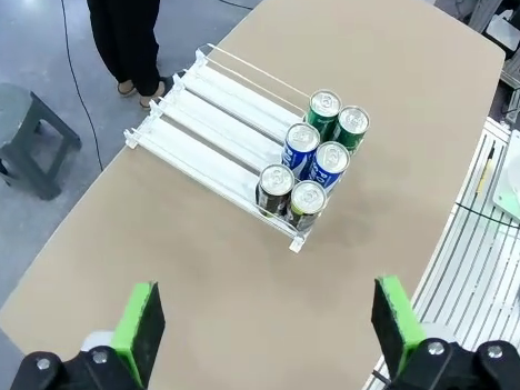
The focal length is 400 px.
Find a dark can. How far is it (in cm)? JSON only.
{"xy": [307, 203], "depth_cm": 58.1}
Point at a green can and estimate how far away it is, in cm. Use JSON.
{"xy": [353, 122], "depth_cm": 62.1}
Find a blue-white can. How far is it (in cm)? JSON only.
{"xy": [302, 139], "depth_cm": 60.4}
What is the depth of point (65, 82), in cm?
184.7
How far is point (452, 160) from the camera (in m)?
0.769
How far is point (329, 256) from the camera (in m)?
0.676
